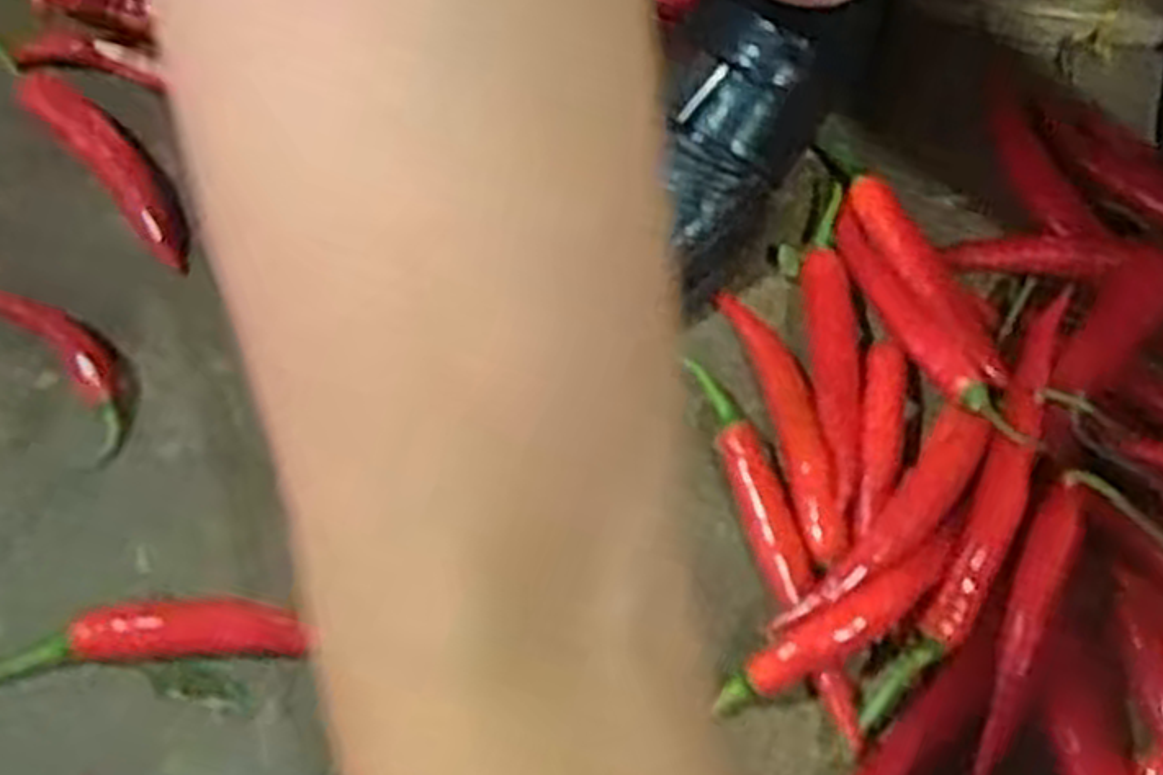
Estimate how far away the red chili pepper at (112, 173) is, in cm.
57.2
